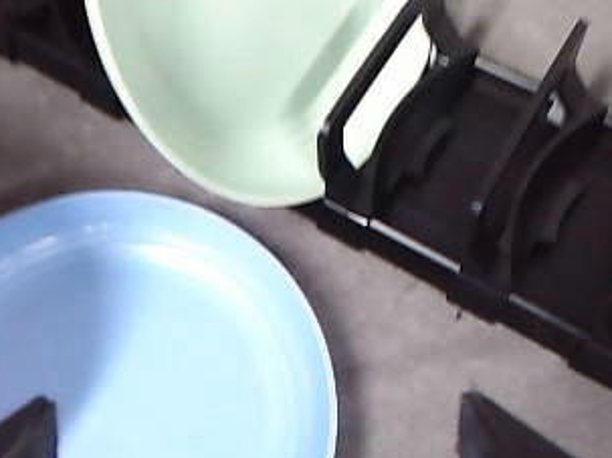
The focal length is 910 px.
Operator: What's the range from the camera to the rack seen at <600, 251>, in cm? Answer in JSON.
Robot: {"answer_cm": 41.9}
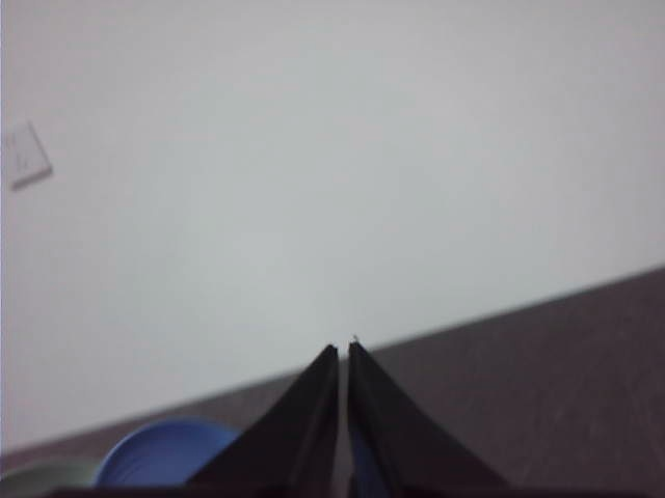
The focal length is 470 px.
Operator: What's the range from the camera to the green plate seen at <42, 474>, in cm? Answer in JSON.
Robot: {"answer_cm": 41.1}
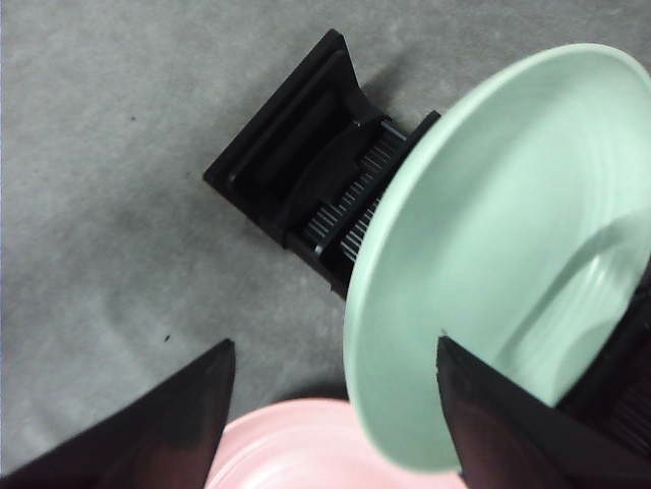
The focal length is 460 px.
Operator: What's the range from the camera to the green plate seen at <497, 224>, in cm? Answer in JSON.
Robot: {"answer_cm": 21.4}
